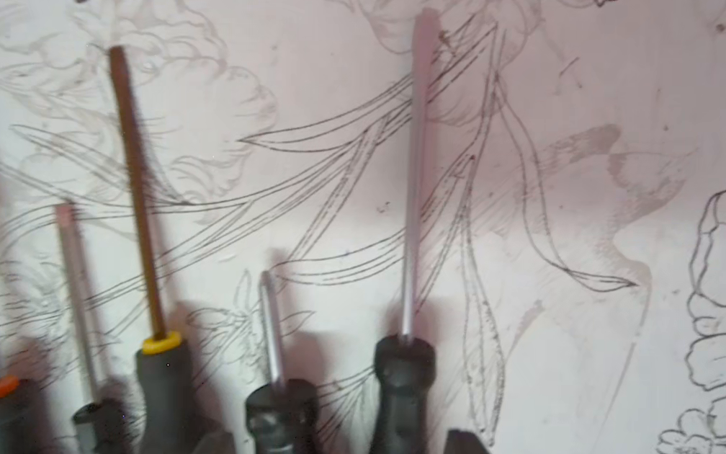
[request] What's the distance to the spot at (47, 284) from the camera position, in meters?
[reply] roughly 0.181 meters
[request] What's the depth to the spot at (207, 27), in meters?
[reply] roughly 0.163 meters
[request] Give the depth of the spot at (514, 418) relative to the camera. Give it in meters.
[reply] roughly 0.179 meters
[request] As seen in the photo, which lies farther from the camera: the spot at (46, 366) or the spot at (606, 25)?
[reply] the spot at (46, 366)
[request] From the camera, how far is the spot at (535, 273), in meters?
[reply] roughly 0.170 meters
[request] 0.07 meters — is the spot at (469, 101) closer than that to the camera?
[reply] no
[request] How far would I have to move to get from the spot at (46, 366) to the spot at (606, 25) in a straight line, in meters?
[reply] roughly 0.231 meters
